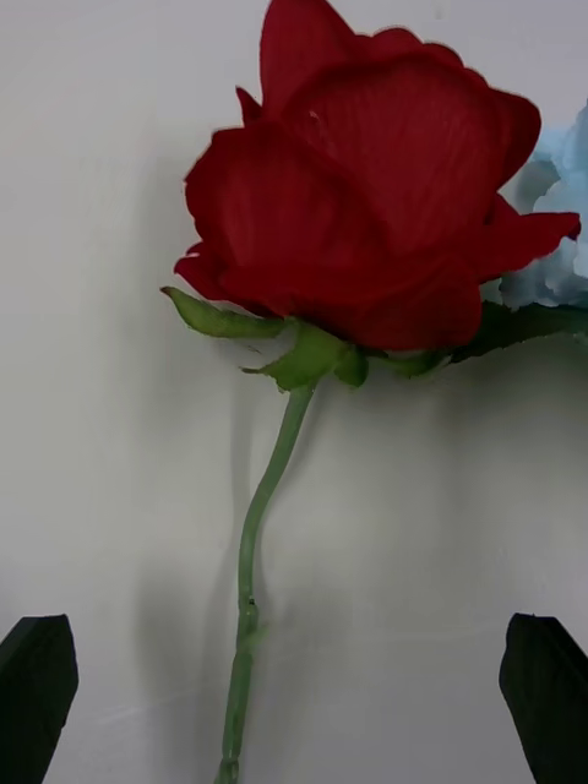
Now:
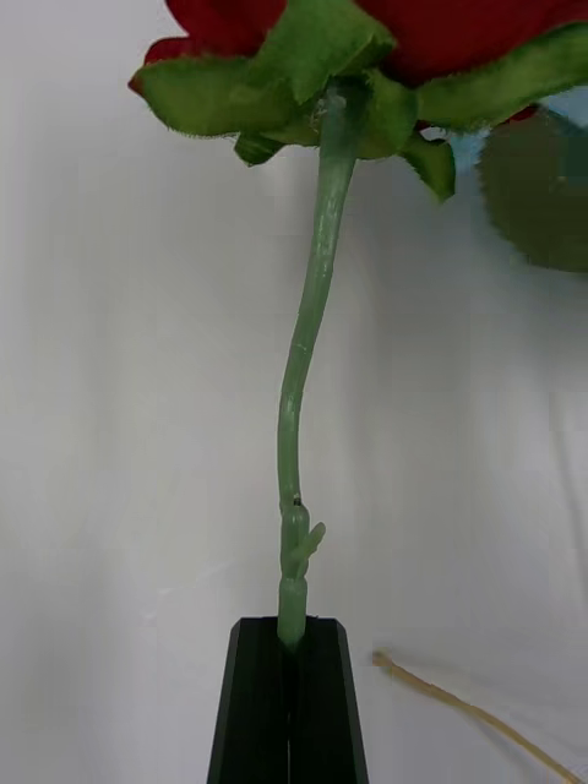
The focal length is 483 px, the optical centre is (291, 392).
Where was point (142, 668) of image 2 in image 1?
out of view
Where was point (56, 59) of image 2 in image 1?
[116, 64]
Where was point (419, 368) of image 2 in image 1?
[480, 475]
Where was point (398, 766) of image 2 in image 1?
out of view
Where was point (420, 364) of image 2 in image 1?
[482, 471]
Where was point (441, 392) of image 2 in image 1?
[504, 510]
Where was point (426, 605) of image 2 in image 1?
out of view
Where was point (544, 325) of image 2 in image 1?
out of view
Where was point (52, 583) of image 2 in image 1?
out of view
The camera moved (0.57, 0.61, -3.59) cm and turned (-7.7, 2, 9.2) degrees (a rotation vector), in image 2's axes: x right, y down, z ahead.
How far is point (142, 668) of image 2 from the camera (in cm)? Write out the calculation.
In image 1: out of view, so can't triangulate
Depth ≈ 18.7 cm
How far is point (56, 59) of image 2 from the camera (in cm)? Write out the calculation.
In image 1: (116, 64)
Lens distortion: too large to triangulate
Depth ≈ 17.0 cm
